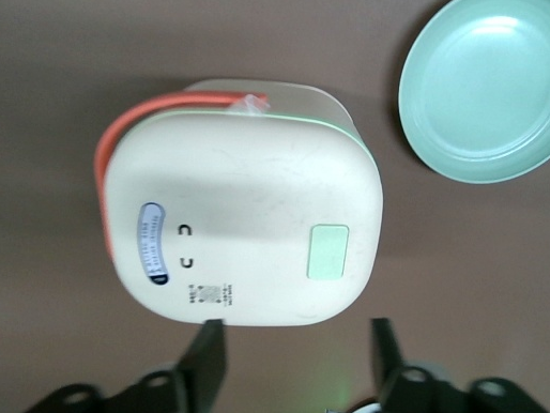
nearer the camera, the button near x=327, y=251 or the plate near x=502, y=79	button
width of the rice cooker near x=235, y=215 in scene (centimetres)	18.6
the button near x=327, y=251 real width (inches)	1.0
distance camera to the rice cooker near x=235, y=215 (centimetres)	26.2
